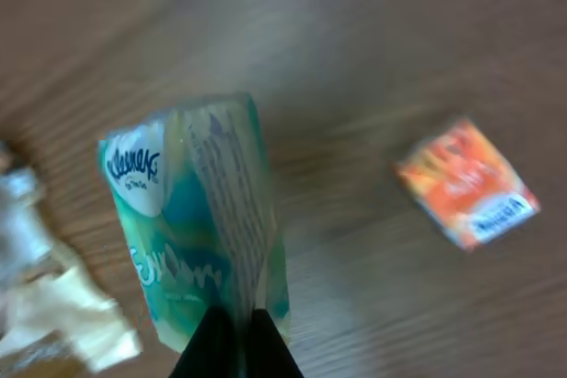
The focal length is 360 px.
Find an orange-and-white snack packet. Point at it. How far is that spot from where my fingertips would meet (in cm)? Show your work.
Where the fingertips would meet: at (241, 326), depth ≈ 9.5 cm
Orange-and-white snack packet: at (461, 179), depth ≈ 22.4 cm
Ahead = object depth - fingertip depth = 22.4 - 9.5 = 12.9 cm
Right of the fingertips ≈ 13.9 cm
Down from the fingertips ≈ -4.5 cm
Straight-line distance = √(ahead² + right² + down²) = √(12.9² + 13.9² + (-4.5)²) = 19.5 cm
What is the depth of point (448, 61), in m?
0.228
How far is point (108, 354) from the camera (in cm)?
30.9
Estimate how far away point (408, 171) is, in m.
0.234
